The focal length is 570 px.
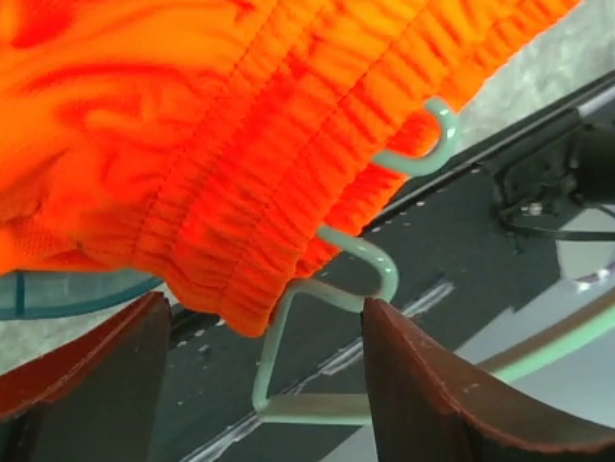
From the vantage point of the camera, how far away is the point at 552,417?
0.245 feet

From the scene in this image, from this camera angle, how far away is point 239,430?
0.320 metres

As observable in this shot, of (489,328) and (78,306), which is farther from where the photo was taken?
(489,328)

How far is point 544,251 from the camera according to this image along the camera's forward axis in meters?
0.464

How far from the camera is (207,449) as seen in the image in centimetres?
31.0

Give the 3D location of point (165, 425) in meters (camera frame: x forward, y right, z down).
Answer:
(0.296, -0.075, 0.103)

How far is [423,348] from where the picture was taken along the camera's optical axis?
106 mm

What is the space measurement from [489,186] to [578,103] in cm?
12.6

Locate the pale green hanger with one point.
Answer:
[382,264]

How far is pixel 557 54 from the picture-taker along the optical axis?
459mm

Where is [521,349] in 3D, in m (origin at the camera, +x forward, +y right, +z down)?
(0.160, 0.060, 0.033)

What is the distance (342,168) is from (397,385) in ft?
0.253

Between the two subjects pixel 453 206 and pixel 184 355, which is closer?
pixel 184 355

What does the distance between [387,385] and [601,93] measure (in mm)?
464

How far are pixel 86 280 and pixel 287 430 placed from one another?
18.9 centimetres

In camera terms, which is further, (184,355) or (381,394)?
(184,355)

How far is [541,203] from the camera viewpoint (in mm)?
443

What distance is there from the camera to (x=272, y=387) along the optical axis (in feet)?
1.083
